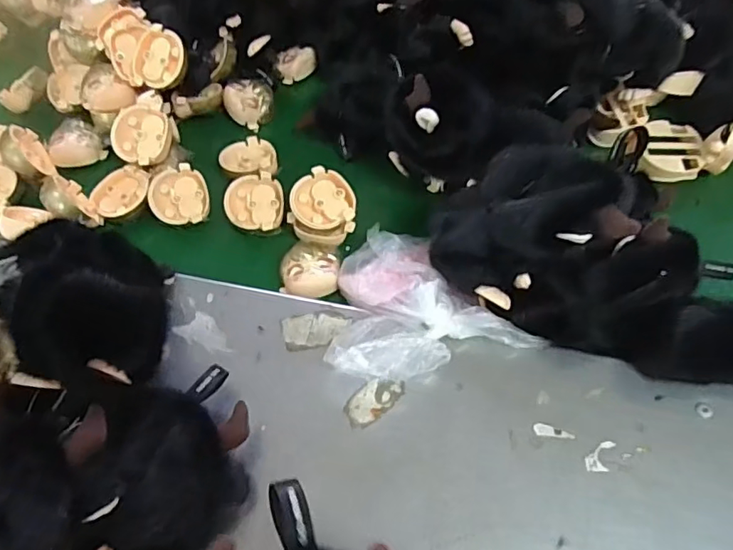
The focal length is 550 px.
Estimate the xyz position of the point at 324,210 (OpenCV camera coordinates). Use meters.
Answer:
(-0.033, -0.050, 0.421)

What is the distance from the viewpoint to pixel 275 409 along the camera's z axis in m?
0.339

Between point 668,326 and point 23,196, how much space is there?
487mm

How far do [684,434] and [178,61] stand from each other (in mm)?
469

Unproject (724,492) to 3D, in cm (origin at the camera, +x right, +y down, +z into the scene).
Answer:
(20.5, 12.5, 32.2)

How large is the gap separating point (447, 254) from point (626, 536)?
193 mm

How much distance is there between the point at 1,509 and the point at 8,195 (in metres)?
0.295

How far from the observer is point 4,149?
436 millimetres

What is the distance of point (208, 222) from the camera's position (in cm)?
44.3

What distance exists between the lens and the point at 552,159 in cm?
34.8

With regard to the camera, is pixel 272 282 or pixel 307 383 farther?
pixel 272 282

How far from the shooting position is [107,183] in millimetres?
448

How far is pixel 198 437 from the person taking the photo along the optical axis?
28.7cm

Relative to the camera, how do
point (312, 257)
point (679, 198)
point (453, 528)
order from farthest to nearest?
1. point (679, 198)
2. point (312, 257)
3. point (453, 528)

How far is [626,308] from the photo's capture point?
330 millimetres

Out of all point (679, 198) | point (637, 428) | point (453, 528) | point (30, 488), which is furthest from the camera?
point (679, 198)

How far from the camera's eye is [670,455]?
13.03 inches

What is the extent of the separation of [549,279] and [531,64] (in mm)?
182

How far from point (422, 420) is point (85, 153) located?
0.369 m

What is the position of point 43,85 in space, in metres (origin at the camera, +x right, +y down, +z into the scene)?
(-0.301, -0.177, 0.500)

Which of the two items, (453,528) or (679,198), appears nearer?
(453,528)

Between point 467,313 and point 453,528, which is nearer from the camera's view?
point 453,528

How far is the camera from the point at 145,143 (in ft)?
1.471
